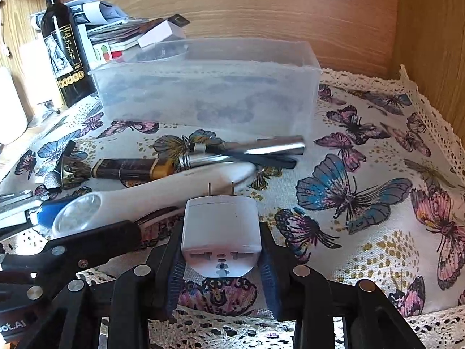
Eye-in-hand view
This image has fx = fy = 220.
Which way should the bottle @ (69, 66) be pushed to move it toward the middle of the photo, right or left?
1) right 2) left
1
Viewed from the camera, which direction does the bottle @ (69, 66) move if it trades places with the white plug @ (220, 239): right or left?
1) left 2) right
2
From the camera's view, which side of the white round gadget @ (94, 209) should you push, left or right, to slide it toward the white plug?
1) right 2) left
2
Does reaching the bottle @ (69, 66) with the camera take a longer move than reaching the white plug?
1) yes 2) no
1
